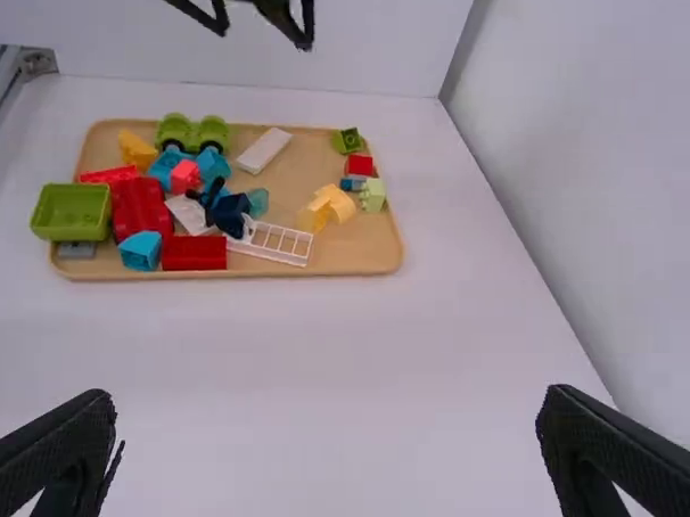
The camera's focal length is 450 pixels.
Operator: What is the distance that the fingertips are from the small red block @ (182, 252), in cm?
Robot: Approximately 38.7 centimetres.
Operator: Do I correct left or right to get aligned with the turquoise angled block @ (139, 249)?
Robot: Left.
Operator: How far ahead, along the approach direction, is the turquoise angled block @ (139, 249) from the gripper fingers, in cm?
Robot: Approximately 31.8 centimetres.
